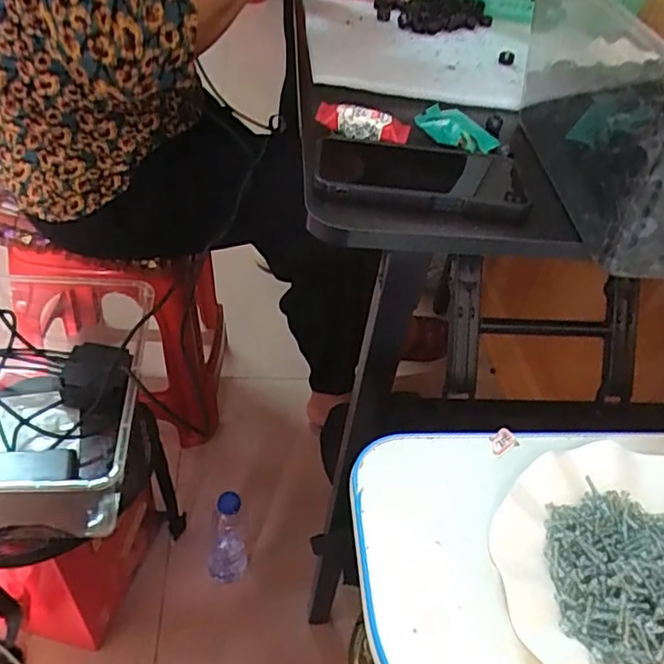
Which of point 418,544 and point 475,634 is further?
point 418,544

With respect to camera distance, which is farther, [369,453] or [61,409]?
[61,409]

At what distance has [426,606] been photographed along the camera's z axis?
335 mm

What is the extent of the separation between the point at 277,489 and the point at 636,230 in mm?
897

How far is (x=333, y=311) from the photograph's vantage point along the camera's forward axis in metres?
1.005

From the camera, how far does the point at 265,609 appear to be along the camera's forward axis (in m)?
0.963

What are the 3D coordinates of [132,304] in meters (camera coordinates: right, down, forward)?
(-0.427, -0.058, 1.269)

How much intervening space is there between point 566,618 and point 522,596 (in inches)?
1.00

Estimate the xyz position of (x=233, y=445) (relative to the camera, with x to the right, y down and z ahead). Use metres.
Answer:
(-0.198, 0.228, 1.199)

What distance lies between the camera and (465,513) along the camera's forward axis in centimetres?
37.7

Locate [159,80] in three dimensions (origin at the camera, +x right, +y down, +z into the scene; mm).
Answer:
(-146, -213, 503)

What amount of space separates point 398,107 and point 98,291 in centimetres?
91.2

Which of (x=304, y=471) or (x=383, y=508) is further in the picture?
(x=304, y=471)

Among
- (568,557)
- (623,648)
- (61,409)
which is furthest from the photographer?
(61,409)

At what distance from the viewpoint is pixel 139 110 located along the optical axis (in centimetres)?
72.8

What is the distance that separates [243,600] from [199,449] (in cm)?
30.9

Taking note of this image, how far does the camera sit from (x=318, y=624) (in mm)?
933

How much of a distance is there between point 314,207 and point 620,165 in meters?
0.208

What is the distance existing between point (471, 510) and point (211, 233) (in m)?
0.545

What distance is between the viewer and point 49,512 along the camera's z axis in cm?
66.3

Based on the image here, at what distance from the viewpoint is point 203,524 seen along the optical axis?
105.0cm

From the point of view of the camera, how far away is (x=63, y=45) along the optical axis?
0.495 meters

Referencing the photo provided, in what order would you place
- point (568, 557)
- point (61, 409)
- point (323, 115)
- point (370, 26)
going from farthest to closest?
point (61, 409)
point (370, 26)
point (323, 115)
point (568, 557)
